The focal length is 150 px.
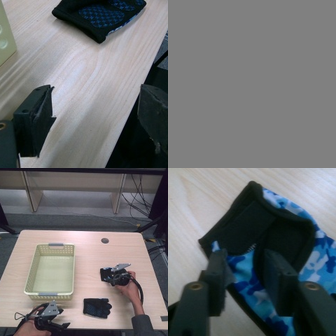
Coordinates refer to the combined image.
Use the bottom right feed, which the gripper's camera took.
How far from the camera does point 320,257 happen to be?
0.348 feet

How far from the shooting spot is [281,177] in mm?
165

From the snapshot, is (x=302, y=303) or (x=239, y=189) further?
(x=239, y=189)

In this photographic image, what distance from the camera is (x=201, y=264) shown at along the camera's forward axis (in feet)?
0.370

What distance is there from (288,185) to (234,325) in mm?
142

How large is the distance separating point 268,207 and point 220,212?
4.7 centimetres

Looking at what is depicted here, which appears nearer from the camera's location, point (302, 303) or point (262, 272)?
point (302, 303)

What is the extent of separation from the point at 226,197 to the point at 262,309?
0.347ft

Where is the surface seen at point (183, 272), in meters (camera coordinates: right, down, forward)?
(-0.051, 0.016, 0.108)

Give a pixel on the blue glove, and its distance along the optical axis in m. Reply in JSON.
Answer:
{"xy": [306, 269], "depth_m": 0.103}

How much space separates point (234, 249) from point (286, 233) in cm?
3.9

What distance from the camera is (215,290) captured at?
69 millimetres

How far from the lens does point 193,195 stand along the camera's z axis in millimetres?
137

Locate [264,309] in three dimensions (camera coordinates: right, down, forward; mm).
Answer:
(7, 33, 89)

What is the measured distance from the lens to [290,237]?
11.2 centimetres

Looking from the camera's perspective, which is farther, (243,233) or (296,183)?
(296,183)

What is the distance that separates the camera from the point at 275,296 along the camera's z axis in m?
0.079

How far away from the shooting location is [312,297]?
6.5cm
